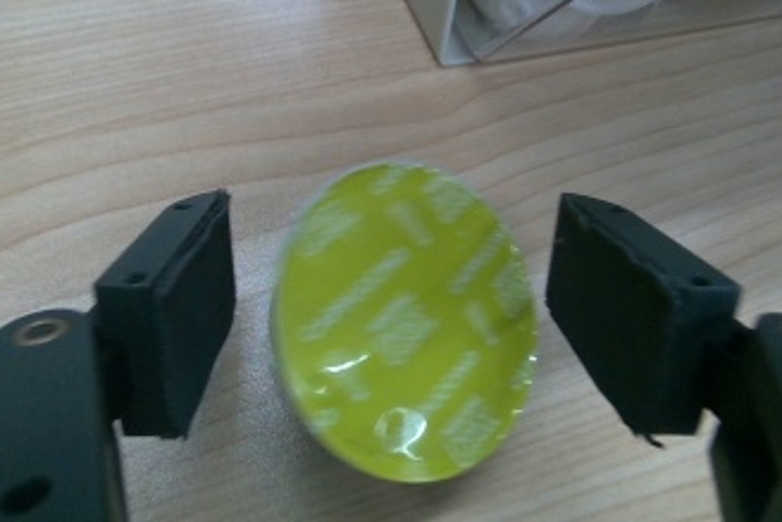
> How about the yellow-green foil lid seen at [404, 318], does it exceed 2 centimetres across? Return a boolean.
true
